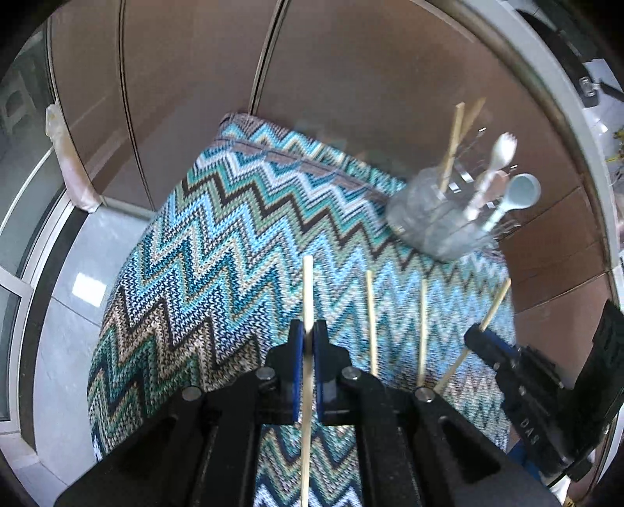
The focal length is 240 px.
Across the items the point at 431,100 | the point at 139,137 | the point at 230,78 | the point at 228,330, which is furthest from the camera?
the point at 139,137

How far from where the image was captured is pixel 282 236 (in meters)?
0.242

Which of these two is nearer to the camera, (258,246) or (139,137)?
(258,246)

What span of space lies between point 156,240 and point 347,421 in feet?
0.712

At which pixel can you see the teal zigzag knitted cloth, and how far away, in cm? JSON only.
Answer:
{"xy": [218, 249], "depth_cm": 21.4}

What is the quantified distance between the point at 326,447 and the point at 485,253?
42.8 centimetres

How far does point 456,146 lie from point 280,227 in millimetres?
210

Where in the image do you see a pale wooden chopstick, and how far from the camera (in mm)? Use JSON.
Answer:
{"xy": [307, 296], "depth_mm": 128}

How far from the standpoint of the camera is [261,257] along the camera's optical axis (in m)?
0.225

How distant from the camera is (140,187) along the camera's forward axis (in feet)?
1.606

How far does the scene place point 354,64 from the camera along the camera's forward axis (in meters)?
0.210

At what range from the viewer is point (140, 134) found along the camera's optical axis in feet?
1.101

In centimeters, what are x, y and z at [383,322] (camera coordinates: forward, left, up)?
(24.4, -8.0, -6.4)

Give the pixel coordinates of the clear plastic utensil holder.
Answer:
[440, 222]

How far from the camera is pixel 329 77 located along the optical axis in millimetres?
234

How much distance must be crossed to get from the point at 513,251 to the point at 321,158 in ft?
1.716

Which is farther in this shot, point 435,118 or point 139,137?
point 139,137

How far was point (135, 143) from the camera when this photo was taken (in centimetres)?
35.8

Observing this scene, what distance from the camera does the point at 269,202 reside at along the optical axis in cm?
25.3

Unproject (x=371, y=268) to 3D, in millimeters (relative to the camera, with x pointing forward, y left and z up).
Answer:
(266, -71, -7)
